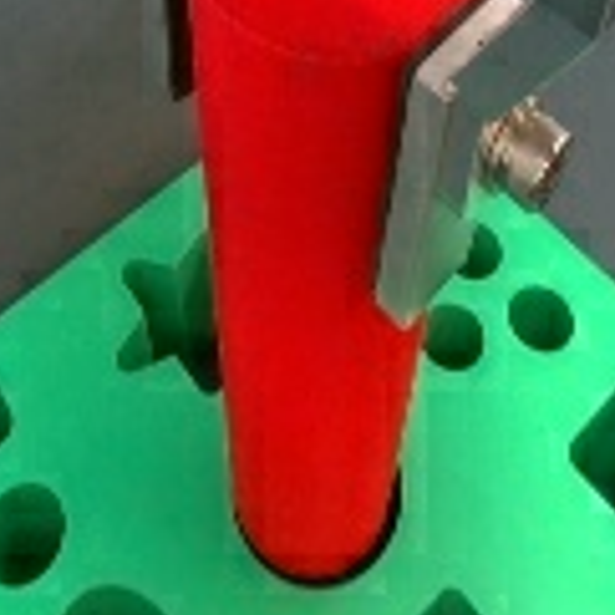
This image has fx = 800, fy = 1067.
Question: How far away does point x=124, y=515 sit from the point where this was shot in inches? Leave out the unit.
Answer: 9.5

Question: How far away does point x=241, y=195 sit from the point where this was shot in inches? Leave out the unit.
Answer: 5.3

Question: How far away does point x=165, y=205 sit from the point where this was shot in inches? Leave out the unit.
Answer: 12.0

